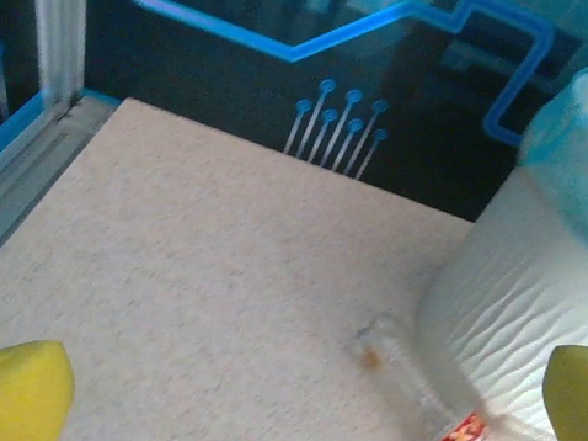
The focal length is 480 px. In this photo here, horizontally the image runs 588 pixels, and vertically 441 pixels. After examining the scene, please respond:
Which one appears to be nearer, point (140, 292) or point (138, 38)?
point (140, 292)

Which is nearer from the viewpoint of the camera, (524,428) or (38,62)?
(524,428)

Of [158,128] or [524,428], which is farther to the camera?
[158,128]

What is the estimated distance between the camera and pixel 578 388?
8.3 cm

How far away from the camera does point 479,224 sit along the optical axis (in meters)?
0.474

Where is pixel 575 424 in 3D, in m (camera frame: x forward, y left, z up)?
(0.085, -0.050, -0.036)

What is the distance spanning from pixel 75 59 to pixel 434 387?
58.9cm

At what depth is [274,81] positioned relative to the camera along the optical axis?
24.17 inches

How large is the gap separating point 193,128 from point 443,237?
381 millimetres

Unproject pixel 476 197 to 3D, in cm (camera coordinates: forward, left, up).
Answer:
(68.9, -26.5, 3.3)

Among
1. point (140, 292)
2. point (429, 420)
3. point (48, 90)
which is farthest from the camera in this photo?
point (48, 90)

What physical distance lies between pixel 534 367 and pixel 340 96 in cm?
38.0

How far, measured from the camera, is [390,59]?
0.569 meters

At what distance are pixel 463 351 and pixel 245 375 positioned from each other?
0.209 m

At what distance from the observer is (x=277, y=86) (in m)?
0.618

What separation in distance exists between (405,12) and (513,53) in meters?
0.136

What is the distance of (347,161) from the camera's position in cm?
68.2

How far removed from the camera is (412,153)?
2.149 ft

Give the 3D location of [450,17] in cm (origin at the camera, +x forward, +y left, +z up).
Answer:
(52.4, -17.7, 22.8)

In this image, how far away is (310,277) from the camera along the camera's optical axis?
0.554 metres

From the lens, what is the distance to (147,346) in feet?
1.452

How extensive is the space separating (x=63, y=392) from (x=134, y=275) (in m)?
0.408

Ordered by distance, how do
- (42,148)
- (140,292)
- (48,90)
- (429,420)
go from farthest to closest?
(48,90), (42,148), (140,292), (429,420)
